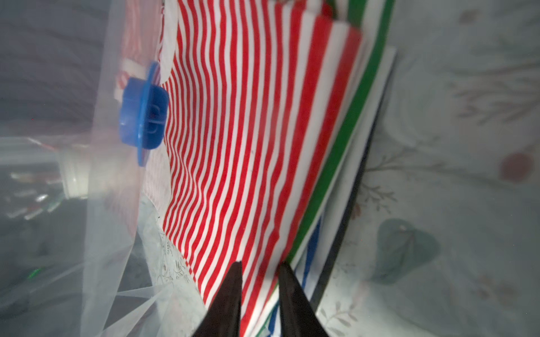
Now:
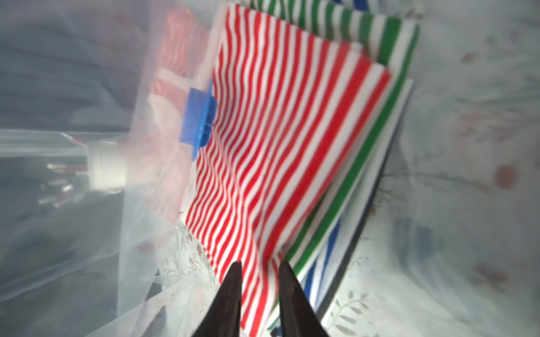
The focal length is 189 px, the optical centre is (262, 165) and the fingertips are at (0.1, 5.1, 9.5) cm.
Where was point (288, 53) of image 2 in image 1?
[247, 25]
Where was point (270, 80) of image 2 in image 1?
[234, 60]
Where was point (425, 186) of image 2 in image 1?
[419, 181]
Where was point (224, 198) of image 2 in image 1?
[198, 201]
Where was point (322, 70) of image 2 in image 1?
[282, 39]
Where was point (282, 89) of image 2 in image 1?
[248, 70]
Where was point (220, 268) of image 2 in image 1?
[198, 277]
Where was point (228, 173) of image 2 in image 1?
[202, 173]
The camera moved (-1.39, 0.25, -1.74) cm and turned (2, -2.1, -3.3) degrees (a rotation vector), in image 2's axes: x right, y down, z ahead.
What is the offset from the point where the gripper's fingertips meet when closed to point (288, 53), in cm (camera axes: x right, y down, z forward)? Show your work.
In image 1: (247, 25)
Lens distortion: small
Corrected for the turn = (247, 25) rotated by (-2, 2.1, 3.3) degrees = (262, 35)
Disparity in x = 262 - 288 = -26 px
Pixels from centre = 262 - 262 = 0 px
Depth = (focal length * move right - pixels from centre * move ahead) / disparity = (189 * (-1.39) - 0 * (-1.74)) / (-26) = (-262.71 - 0) / (-26) = -262.71 / (-26) = 10.1 cm
Right of the camera ≈ 1.4 cm
Down from the camera ≈ -5.6 cm
From the fingertips = (right, down, depth) - fingertips = (1.4, -5.6, 10.1) - (0.1, 5.1, 9.5) = (1.3, -10.7, 0.6) cm
Between the fingers? no
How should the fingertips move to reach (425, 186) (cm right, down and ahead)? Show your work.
In image 1: (419, 181)
Lens distortion: small
Corrected for the turn = (419, 181) rotated by (-2, 2.1, 3.3) degrees = (430, 198)
Disparity in y = 198 - 186 = 12 px
Pixels from centre = 198 - 165 = 33 px
Depth = (focal length * move down - pixels from centre * move ahead) / disparity = (189 * 0.25 - 33 * (-1.74)) / 12 = (47.25 - (-57.42)) / 12 = 104.67 / 12 = 8.7 cm
Right of the camera = (x - centre x) * depth / focal length = (425 - 262) * 8.7 / 189 = 7.5 cm
Down from the camera = (y - centre y) * depth / focal length = (186 - 165) * 8.7 / 189 = 1.0 cm
From the fingertips = (right, down, depth) - fingertips = (7.5, 1.0, 8.7) - (0.1, 5.1, 9.5) = (7.4, -4.1, -0.8) cm
Between the fingers? no
